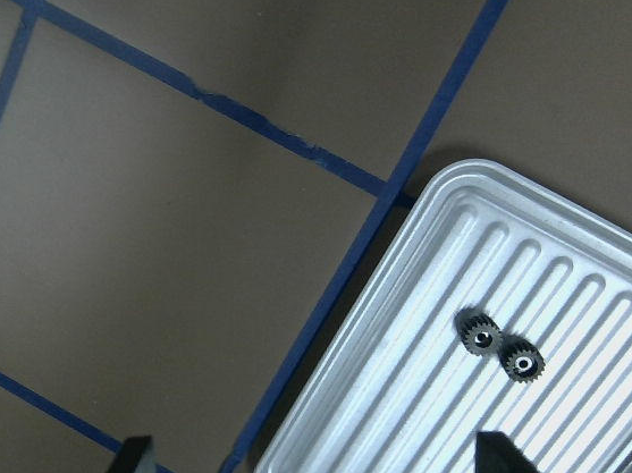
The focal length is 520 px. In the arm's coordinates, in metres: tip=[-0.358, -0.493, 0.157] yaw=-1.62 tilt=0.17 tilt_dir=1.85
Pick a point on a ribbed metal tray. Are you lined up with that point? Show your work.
Ribbed metal tray: pixel (372, 449)
Spot straight below the gripper: (335, 312)
Gap right in the image ≈ 0.023 m
Gap up in the image ≈ -0.090 m
Image right, in the arm's axes = (cos(yaw), sin(yaw)) = (cos(-1.62), sin(-1.62)) = (-0.049, -0.999)
Image up, in the arm's axes = (-sin(yaw), cos(yaw)) = (0.999, -0.049)
Move = gap right × image right + gap up × image up = 0.023 × (-0.049, -0.999) + (-0.090) × (0.999, -0.049) = (-0.091, -0.019) m
Goal = tip + move = (-0.358, -0.493) + (-0.091, -0.019) = (-0.449, -0.512) m
Length of the move = √((-0.091)² + (-0.019)²) = 0.093 m
Lined up (within 0.02 m)? 0.093 ≥ 0.02, so no
